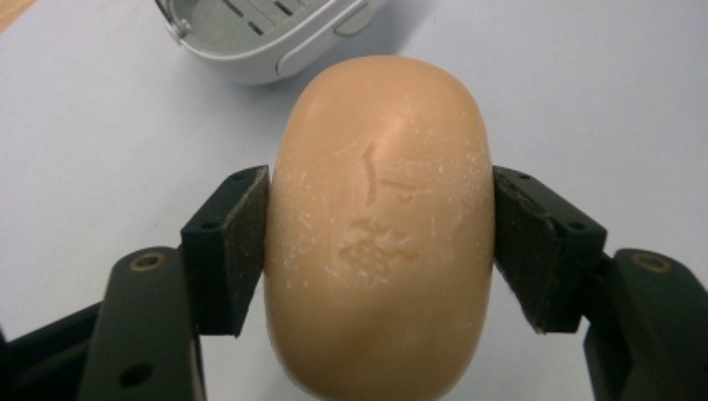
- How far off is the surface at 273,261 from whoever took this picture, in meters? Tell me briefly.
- In camera coordinates, the surface at 273,261 has a depth of 0.090 m.
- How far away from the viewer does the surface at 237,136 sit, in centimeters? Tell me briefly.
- Looking through the camera, the surface at 237,136 is about 19.6 cm away.
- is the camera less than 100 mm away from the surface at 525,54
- no
